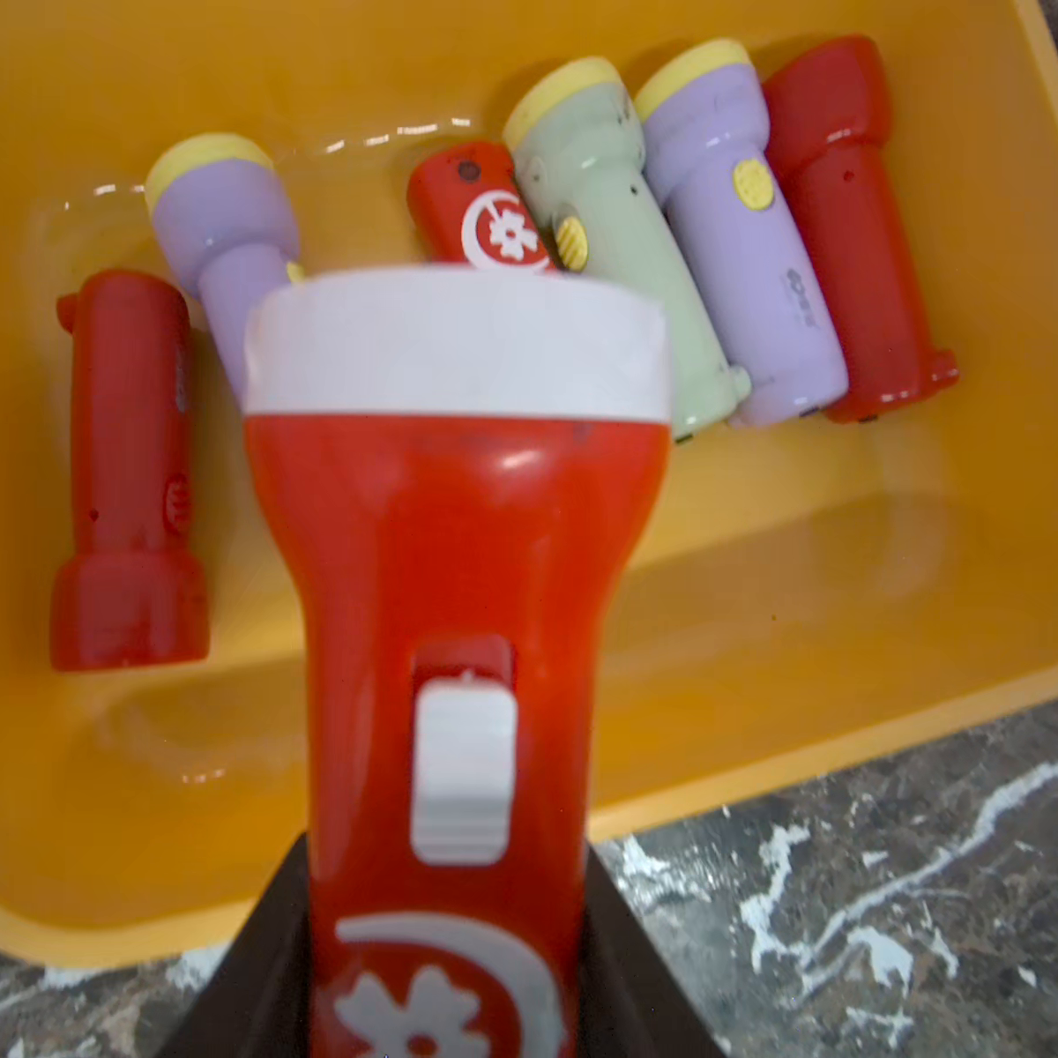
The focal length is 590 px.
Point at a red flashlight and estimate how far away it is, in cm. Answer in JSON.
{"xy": [128, 614], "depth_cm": 17.5}
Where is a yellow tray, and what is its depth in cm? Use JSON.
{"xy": [880, 582], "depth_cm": 22.2}
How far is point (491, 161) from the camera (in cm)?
20.4
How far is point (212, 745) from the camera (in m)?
0.209
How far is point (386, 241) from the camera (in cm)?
22.8
